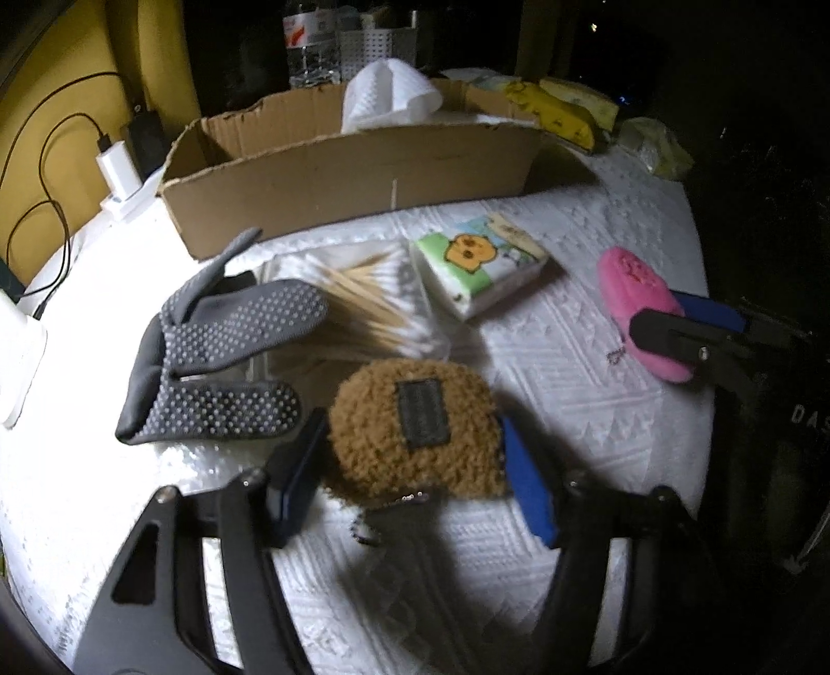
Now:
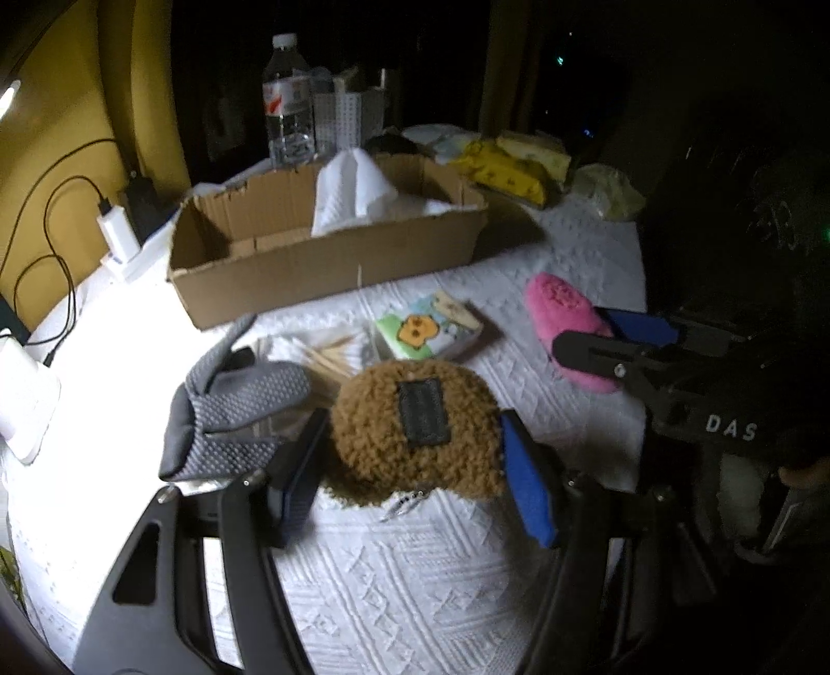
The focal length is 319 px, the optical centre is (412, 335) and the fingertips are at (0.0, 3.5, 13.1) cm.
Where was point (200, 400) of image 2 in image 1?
[173, 332]
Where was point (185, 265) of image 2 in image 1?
[180, 175]
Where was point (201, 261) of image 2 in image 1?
[198, 170]
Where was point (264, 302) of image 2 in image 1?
[275, 222]
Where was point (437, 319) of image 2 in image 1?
[494, 241]
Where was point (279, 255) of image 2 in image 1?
[295, 157]
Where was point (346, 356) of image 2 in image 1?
[377, 276]
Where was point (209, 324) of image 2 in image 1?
[208, 253]
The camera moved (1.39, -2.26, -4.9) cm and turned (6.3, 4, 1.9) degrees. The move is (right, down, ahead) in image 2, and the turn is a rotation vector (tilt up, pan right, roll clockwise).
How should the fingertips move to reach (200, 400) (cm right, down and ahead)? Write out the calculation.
Match in image 1: (173, 332)
Lens distortion: large, but it has little effect on this depth
Corrected for the turn = (173, 332) rotated by (-6.3, -4, -1.9) degrees = (135, 377)
Disparity in x = 135 - 200 = -65 px
Pixels from centre = 135 - 412 = -277 px
Depth = (focal length × move right - pixels from centre × move ahead) / disparity = (319 × 1.39 - (-277) × (-4.9)) / (-65) = (443.41 - 1357.3) / (-65) = -913.89 / (-65) = 14.1 cm
Right of the camera ≈ -11.4 cm
Down from the camera ≈ 3.5 cm
From the fingertips = (right, down, depth) - fingertips = (-11.4, 3.5, 14.1) - (0.0, 3.5, 13.1) = (-11.4, 0.0, 1.0) cm
Is that point where the fingertips would close? no
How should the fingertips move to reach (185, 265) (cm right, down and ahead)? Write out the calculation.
Match in image 1: (180, 175)
Lens distortion: too large to triangulate
Depth ≈ 21.0 cm
Right of the camera ≈ -18.7 cm
Down from the camera ≈ -5.8 cm
From the fingertips = (right, down, depth) - fingertips = (-18.7, -5.8, 21.0) - (0.0, 3.5, 13.1) = (-18.7, -9.3, 7.9) cm
Is that point where the fingertips would close? no
